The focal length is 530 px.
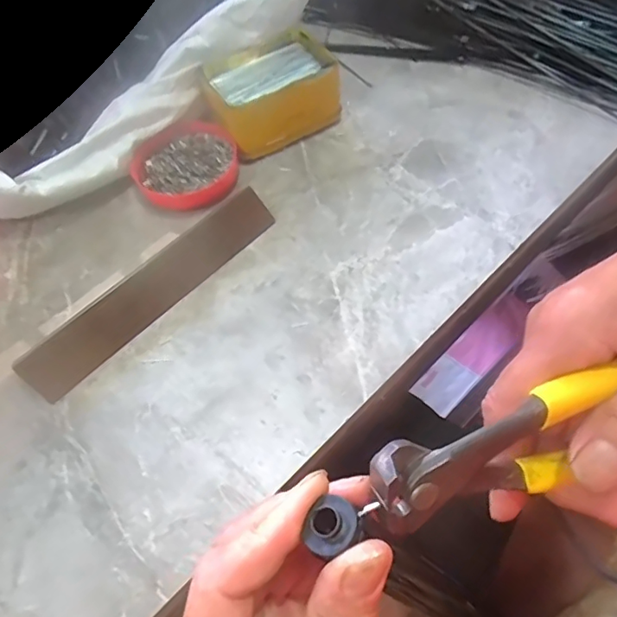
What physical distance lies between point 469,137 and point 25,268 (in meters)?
0.400

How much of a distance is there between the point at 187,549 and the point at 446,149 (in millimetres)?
377

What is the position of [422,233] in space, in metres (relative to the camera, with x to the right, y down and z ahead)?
(0.091, -0.060, 0.420)

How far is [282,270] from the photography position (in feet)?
1.349

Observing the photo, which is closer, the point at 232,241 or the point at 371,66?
the point at 232,241

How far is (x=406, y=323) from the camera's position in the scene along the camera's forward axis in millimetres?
377

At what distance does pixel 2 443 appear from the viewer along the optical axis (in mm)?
354

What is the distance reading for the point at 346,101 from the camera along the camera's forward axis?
20.16 inches

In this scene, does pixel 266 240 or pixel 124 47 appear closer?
pixel 266 240

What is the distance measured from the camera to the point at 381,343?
370mm

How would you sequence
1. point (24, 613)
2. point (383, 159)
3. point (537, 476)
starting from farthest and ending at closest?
1. point (383, 159)
2. point (24, 613)
3. point (537, 476)

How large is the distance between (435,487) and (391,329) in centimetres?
20.6

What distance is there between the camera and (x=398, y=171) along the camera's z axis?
459mm

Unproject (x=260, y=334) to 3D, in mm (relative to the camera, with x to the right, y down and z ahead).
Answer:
(-35, 19, 382)

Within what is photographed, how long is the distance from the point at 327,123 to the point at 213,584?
0.417 m

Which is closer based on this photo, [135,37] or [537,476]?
[537,476]

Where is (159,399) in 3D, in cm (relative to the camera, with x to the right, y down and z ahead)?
(-10.2, 6.2, 36.1)

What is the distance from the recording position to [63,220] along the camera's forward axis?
0.466 m

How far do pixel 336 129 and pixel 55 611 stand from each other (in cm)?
42.7

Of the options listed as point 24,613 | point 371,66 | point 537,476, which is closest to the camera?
point 537,476

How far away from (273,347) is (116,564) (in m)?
0.164

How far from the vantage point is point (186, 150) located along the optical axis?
0.478 m

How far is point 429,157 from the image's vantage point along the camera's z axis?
0.464 metres
